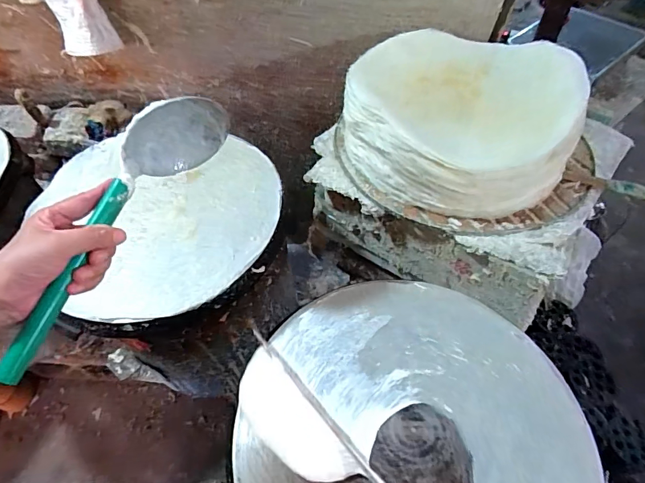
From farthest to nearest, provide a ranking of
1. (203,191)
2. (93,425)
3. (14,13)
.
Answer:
1. (93,425)
2. (14,13)
3. (203,191)

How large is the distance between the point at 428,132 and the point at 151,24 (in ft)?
2.299

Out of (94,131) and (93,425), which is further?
(93,425)

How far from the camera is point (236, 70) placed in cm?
100.4

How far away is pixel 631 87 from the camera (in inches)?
45.06

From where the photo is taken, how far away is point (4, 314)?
35.7 centimetres

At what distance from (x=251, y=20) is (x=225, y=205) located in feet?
1.596

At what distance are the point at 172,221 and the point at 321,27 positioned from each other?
55.0 centimetres

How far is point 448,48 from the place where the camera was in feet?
2.454

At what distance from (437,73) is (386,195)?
0.231 metres

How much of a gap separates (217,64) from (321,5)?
0.303m

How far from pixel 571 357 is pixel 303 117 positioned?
86.7cm

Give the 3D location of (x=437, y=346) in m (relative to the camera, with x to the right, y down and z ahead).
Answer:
(0.143, 0.129, 0.505)

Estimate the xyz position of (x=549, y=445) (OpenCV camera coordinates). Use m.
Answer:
(0.238, 0.214, 0.427)

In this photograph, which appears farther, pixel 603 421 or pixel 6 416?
pixel 6 416

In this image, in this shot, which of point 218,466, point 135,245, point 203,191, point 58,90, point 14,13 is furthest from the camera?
point 218,466

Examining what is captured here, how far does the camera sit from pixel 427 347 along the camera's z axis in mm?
505

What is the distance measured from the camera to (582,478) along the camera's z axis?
1.340 feet

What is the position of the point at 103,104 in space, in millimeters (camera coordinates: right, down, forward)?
(-526, -329, 980)

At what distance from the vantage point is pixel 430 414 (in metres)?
0.452

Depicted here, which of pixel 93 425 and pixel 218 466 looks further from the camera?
pixel 93 425

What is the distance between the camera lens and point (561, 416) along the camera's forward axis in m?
0.447

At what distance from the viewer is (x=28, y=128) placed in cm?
98.2
